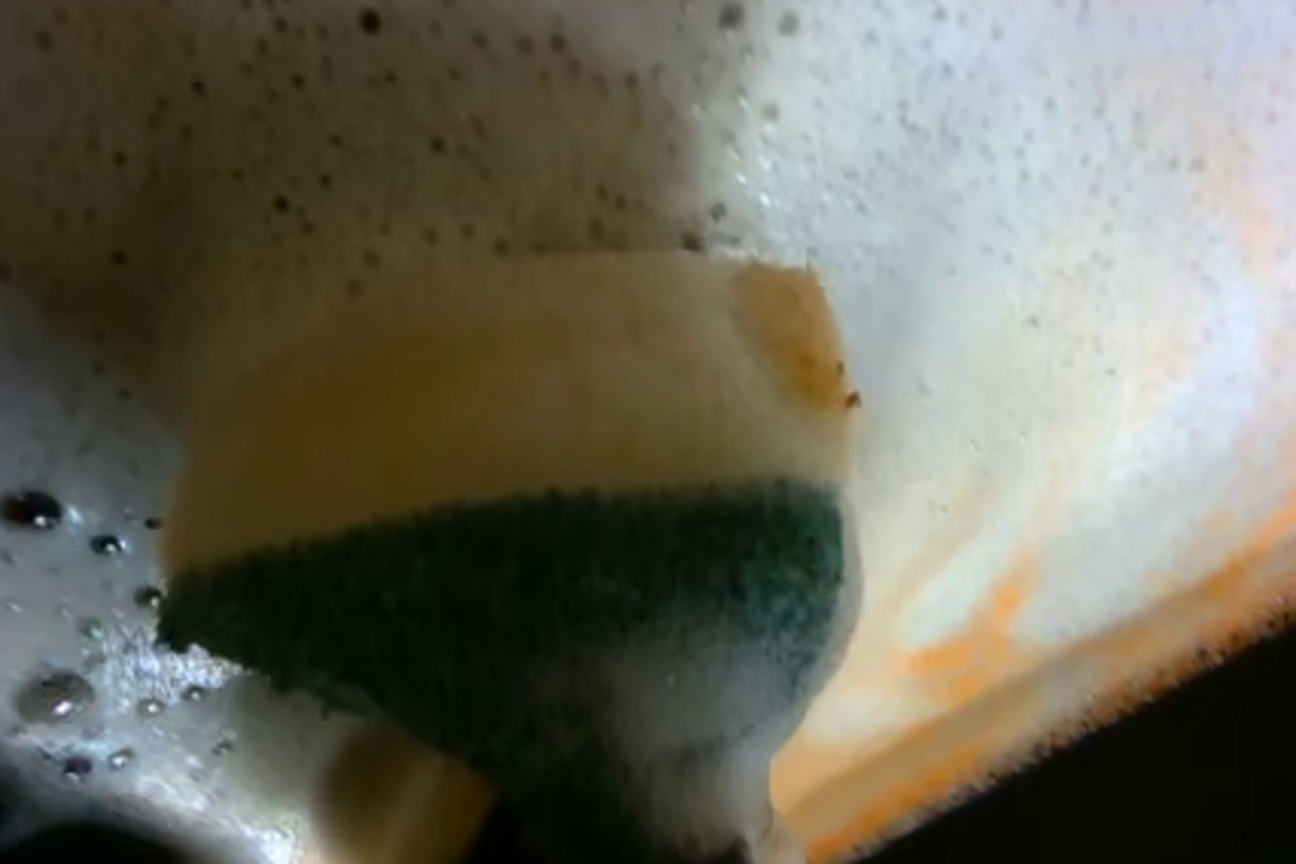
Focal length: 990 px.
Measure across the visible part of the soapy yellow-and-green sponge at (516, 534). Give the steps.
Actual size ≈ 4.1 cm
Edge pixels: (486, 776), (551, 257)
Apparent size = sqrt((551 - 486)^2 + (776 - 257)^2) = 523 px
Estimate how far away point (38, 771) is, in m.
0.103
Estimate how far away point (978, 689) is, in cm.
14.9
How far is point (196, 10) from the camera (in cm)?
6.8
